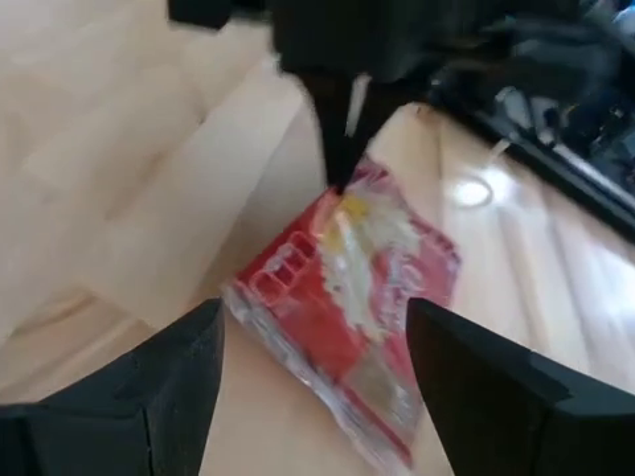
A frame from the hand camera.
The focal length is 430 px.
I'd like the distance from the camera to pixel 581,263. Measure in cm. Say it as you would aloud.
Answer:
forty-three centimetres
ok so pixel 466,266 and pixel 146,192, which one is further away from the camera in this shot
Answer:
pixel 466,266
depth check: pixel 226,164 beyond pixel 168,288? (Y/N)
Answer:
Y
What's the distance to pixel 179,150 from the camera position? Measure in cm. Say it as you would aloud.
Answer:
twenty-two centimetres
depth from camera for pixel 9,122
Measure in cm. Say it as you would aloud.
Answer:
eighteen centimetres
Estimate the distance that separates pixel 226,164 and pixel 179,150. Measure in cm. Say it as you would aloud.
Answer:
three centimetres
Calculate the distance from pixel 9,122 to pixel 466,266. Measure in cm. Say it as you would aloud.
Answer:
twenty-nine centimetres
